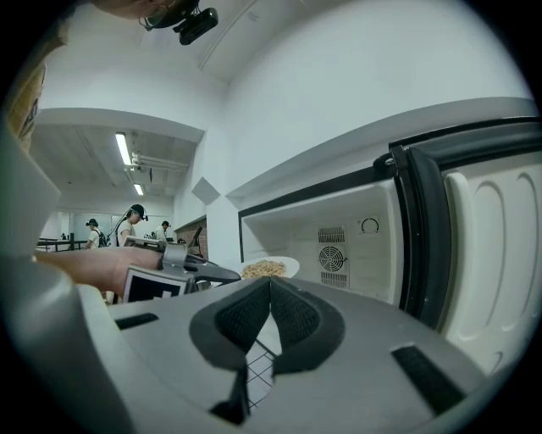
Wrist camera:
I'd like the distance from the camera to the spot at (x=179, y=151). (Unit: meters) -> Roughly 2.324 m.
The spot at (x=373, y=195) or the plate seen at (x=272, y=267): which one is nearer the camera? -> The spot at (x=373, y=195).
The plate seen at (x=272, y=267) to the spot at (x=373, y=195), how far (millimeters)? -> Roughly 227 mm.
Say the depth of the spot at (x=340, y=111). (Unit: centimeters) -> Roughly 35.4 cm.
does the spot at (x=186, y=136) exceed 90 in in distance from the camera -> No.
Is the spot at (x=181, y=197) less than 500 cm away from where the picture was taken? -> Yes.
